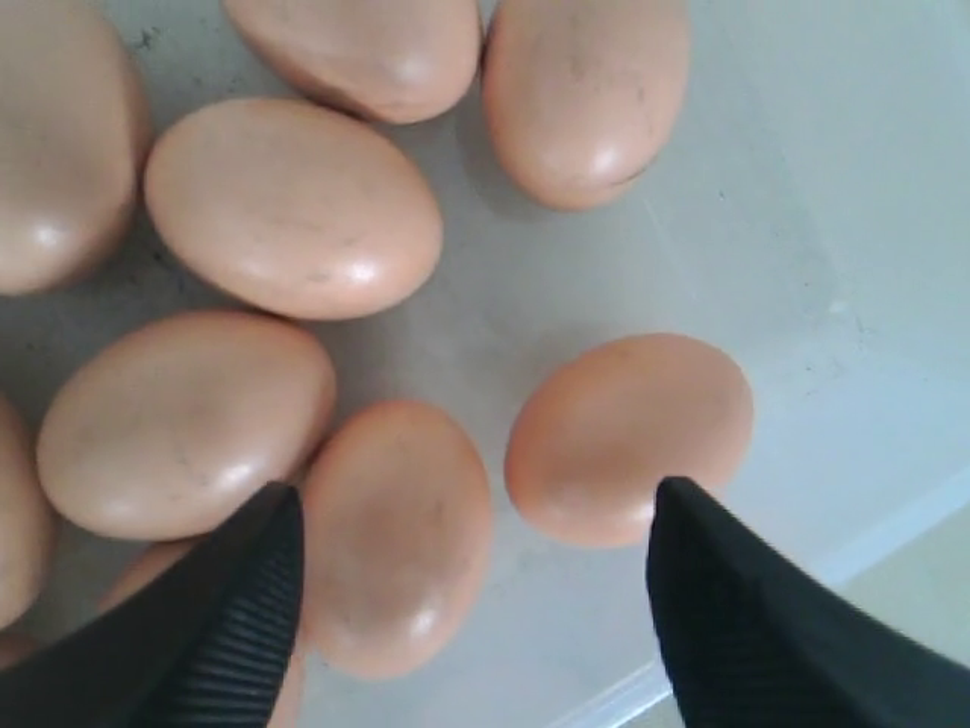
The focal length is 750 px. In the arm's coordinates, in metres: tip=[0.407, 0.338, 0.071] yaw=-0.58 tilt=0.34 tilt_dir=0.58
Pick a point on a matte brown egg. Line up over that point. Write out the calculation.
Matte brown egg: at (206, 405)
Where the gripper would land: (461, 496)
Error right in the picture ≈ -0.046 m
Error up in the picture ≈ 0.018 m
Picture right, in the arm's axes = (cos(yaw), sin(yaw)) = (cos(-0.58), sin(-0.58)) = (0.836, -0.548)
Picture up, in the arm's axes = (-sin(yaw), cos(yaw)) = (0.548, 0.836)
Move = error right × picture right + error up × picture up = -0.046 × (0.836, -0.548) + 0.018 × (0.548, 0.836) = (-0.029, 0.040) m
New position = tip + move = (0.407, 0.338) + (-0.029, 0.040) = (0.378, 0.378) m
Distance to move = √((-0.029)² + 0.040²) = 0.049 m
Already lined up (within 0.02 m)? 0.049 ≥ 0.02, so no
